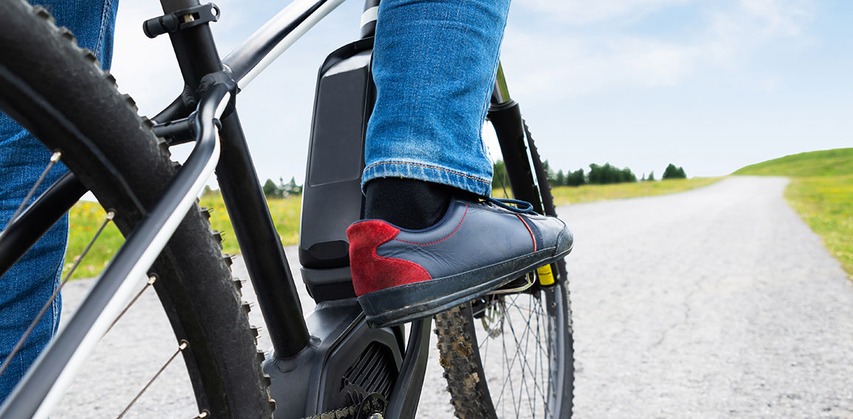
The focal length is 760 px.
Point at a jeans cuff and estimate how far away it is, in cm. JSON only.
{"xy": [426, 175], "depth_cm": 83.5}
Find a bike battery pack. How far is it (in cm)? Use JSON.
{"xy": [334, 168], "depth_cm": 102.0}
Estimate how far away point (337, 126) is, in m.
1.026
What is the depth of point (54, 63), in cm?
60.7
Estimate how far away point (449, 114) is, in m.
0.853
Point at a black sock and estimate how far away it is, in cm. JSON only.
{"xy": [409, 201], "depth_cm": 84.8}
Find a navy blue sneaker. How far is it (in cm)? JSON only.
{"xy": [449, 257], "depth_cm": 85.2}
